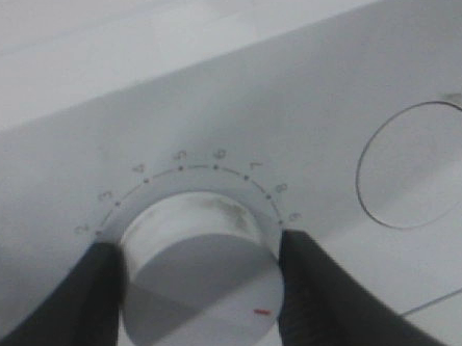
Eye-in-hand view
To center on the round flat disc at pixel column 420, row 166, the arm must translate right.
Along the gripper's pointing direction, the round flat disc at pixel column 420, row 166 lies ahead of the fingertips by 2.0 cm.
